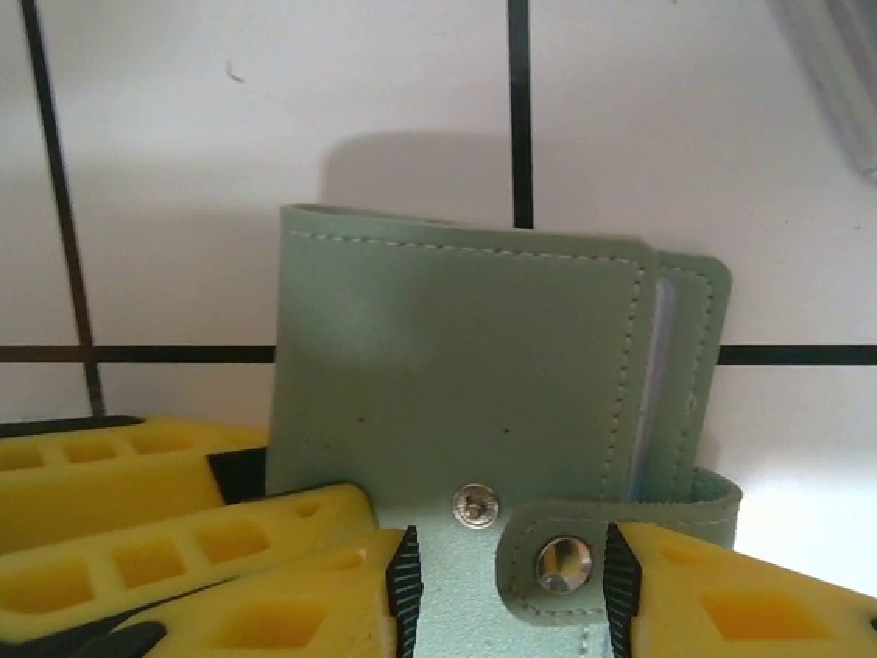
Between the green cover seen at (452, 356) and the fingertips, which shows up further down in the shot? the fingertips
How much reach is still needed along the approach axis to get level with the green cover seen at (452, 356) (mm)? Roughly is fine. approx. 23 millimetres
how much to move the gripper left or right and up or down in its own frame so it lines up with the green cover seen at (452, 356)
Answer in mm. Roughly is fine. 10 millimetres left, then 22 millimetres up
